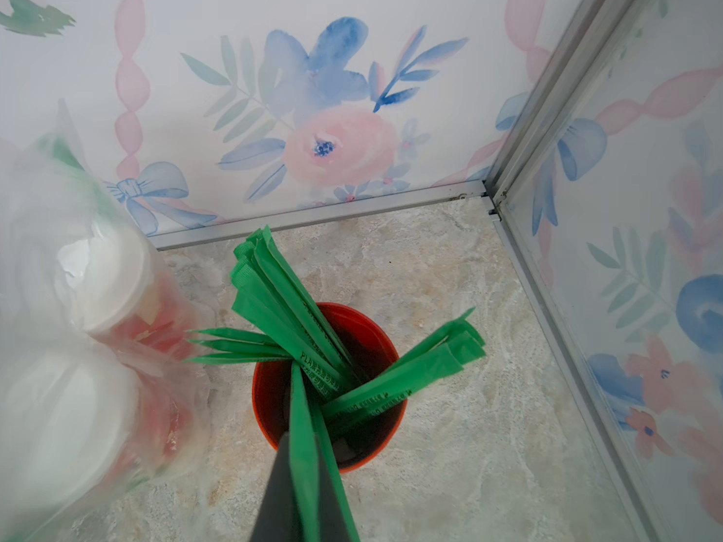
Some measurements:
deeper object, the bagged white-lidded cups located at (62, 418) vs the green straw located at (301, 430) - The bagged white-lidded cups
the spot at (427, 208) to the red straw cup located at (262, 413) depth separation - 248 mm
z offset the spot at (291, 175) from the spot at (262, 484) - 102 mm
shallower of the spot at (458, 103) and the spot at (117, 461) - The spot at (117, 461)
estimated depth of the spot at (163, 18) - 247 mm
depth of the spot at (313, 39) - 296 mm
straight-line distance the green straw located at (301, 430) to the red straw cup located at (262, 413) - 150 mm
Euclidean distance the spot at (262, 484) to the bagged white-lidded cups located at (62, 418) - 207 mm
